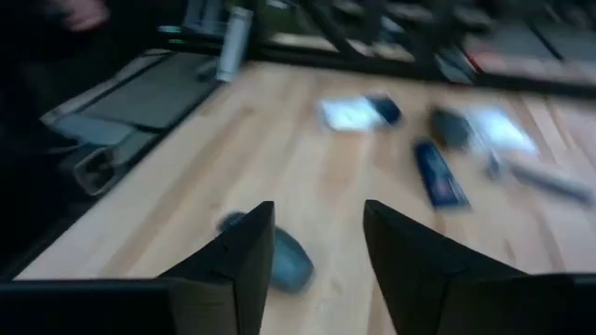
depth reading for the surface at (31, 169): 347 mm
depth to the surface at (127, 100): 2180 mm
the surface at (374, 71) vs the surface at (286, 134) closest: the surface at (286, 134)
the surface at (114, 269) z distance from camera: 285 mm
